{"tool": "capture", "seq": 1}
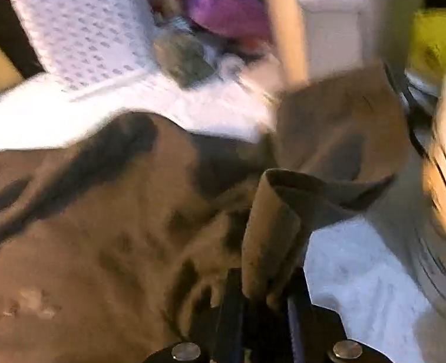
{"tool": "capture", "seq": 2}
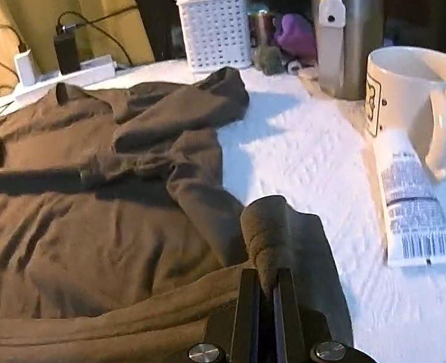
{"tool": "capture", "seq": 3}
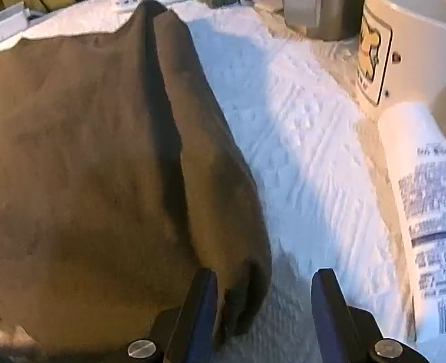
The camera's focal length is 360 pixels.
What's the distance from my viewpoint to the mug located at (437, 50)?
About 5.7 in.
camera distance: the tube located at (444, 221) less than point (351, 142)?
Yep.
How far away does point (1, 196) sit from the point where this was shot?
About 7.1 in.
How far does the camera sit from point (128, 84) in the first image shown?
About 11.4 in.
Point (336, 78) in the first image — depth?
About 5.5 in.
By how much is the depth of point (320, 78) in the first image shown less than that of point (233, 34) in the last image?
6.1 in.
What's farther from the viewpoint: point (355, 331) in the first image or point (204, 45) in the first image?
Point (204, 45) in the first image.
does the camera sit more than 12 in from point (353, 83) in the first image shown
Nope.
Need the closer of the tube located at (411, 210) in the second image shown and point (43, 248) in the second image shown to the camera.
The tube located at (411, 210) in the second image shown.
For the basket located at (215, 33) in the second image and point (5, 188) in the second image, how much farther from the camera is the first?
About 6.2 in.
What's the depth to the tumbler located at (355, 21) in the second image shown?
About 12.9 in.
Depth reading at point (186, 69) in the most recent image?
About 8.6 in.
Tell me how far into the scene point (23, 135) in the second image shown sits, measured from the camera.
About 16.8 in.
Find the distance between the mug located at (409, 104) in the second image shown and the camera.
About 10.0 in.
